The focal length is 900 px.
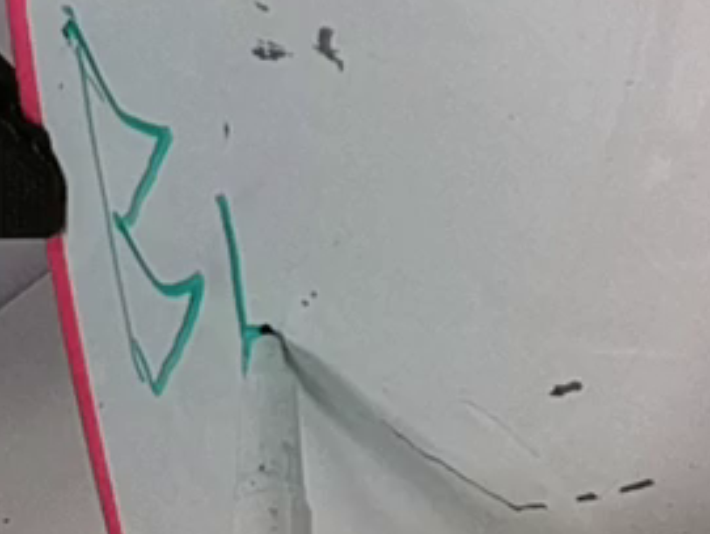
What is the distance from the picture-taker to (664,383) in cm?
8.8

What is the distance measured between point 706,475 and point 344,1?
0.06 metres

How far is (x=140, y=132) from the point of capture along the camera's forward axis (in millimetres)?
136

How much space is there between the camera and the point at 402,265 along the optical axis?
0.11 metres

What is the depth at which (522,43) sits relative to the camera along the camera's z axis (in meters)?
0.08

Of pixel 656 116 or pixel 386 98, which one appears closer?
pixel 656 116

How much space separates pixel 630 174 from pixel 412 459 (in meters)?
0.06

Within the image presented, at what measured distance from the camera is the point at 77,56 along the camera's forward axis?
141 millimetres

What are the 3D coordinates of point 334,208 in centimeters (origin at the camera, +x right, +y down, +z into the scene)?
(-0.3, -0.7, 11.2)

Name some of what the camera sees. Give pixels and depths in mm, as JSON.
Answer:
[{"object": "white marker", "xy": [268, 506], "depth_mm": 105}, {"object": "whiteboard", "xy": [640, 247], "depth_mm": 84}]

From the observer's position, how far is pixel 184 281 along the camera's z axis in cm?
14.3

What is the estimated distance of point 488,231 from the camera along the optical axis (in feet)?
0.32

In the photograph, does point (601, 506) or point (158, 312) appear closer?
point (601, 506)

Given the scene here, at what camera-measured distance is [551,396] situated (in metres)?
0.10

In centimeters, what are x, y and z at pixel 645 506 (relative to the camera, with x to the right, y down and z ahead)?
(3.3, 2.7, 9.5)

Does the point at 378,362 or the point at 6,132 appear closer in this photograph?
the point at 378,362

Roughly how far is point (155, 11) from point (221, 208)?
30 mm

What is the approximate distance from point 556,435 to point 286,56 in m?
0.06
